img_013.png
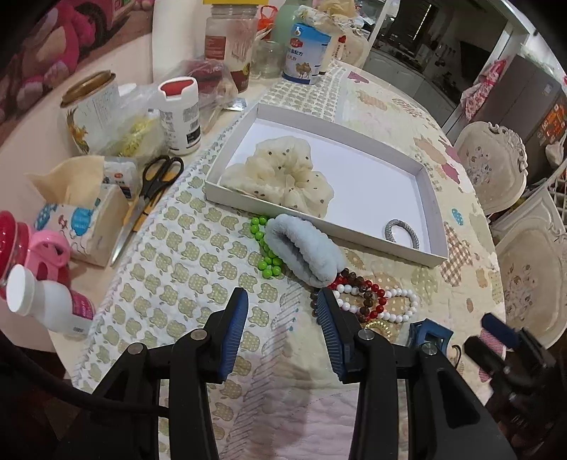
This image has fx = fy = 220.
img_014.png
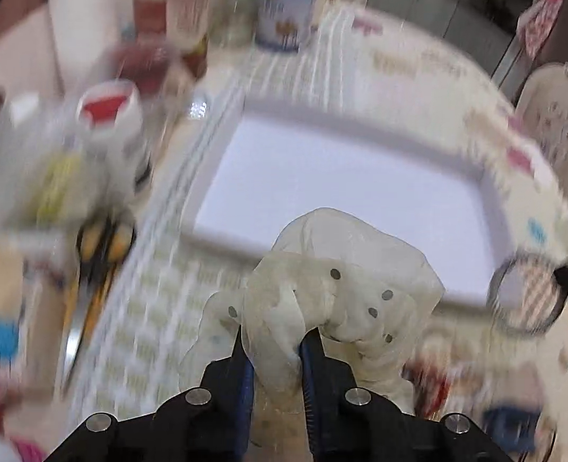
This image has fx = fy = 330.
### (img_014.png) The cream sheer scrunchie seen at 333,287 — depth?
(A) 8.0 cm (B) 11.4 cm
B

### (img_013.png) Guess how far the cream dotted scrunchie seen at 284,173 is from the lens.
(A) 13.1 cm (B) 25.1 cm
B

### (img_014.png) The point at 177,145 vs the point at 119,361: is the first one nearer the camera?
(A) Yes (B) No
B

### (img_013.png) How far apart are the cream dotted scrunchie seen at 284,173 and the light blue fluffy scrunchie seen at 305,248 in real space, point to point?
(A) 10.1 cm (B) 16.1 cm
A

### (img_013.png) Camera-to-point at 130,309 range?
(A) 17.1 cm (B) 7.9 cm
A

